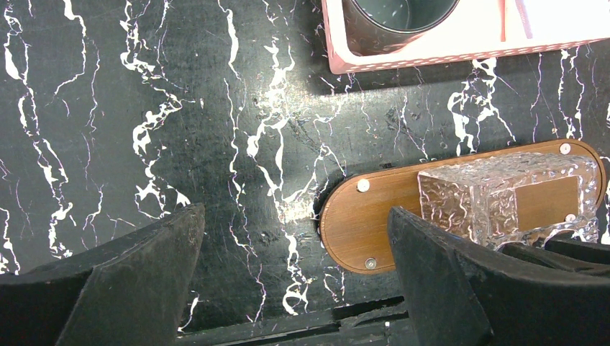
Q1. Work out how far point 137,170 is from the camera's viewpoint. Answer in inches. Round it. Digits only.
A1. 12

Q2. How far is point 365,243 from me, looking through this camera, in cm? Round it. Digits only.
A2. 30

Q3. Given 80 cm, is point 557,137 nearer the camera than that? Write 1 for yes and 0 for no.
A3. 1

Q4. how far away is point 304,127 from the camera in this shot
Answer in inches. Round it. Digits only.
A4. 12

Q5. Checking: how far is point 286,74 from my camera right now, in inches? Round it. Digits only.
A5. 12

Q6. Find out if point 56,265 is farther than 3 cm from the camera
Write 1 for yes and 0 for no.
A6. 1

